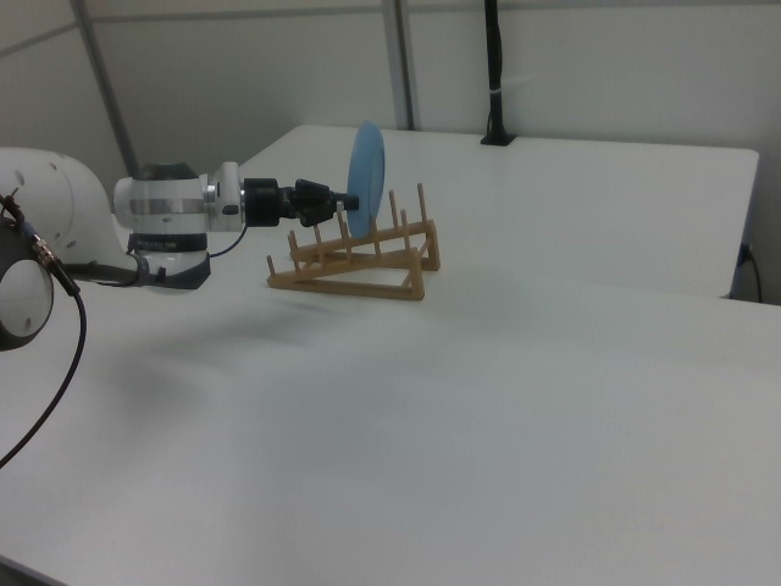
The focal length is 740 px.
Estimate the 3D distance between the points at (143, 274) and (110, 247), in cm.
8.4
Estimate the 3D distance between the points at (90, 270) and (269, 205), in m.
0.328
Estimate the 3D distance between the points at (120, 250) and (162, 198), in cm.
13.5
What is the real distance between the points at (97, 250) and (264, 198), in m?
0.324
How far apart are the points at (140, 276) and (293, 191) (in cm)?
31.1
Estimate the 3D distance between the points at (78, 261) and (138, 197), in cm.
18.6
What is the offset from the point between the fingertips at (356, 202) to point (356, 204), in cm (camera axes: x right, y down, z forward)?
0.0, 0.5, -0.8
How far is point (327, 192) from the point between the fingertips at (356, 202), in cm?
4.9
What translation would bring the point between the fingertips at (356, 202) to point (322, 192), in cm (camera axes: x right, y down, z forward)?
-5.4, -1.4, -0.9
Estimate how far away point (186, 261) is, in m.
1.011
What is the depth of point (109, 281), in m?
0.900
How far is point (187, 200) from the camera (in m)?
1.007
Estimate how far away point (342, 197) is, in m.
1.164
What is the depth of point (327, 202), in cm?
113.9
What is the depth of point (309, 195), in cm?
114.4
